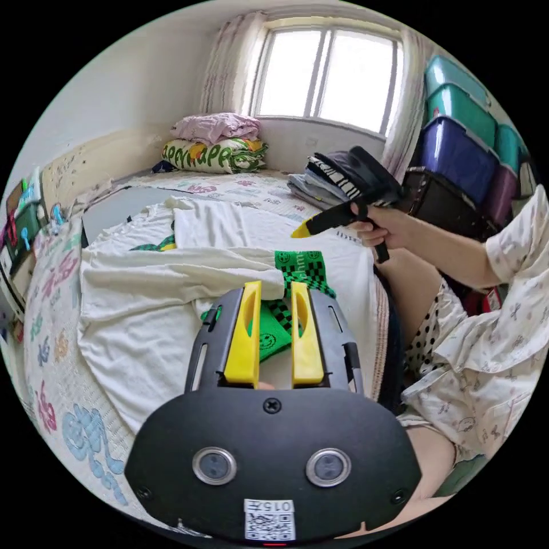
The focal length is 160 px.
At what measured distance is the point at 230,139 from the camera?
124.5cm

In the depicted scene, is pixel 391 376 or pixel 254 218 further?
pixel 254 218

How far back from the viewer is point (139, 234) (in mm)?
445

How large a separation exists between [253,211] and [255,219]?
0.242ft

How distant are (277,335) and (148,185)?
1735mm

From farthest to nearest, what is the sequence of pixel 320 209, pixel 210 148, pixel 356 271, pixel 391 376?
pixel 210 148
pixel 320 209
pixel 356 271
pixel 391 376

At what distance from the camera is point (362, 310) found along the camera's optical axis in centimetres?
32.8

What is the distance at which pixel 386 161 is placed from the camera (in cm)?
101.9

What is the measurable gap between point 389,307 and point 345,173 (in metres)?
0.73

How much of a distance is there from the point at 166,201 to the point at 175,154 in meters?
1.62

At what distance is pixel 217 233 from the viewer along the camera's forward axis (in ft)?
1.48

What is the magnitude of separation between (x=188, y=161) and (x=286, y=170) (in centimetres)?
121.7

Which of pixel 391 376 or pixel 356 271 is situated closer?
pixel 391 376

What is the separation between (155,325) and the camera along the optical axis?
0.809ft

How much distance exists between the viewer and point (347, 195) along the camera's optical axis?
2.341ft

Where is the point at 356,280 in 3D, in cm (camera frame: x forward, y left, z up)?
(38.4, -20.4, -0.1)

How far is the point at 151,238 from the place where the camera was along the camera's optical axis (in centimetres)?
43.2

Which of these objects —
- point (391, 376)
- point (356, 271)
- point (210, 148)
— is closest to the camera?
point (391, 376)

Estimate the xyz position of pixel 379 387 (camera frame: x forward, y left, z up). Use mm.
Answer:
(233, -199, -209)

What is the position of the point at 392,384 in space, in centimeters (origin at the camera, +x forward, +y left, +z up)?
(23.8, -23.6, -21.5)

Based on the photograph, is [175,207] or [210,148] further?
[210,148]

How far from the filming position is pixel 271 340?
232 millimetres

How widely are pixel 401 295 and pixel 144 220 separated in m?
1.07
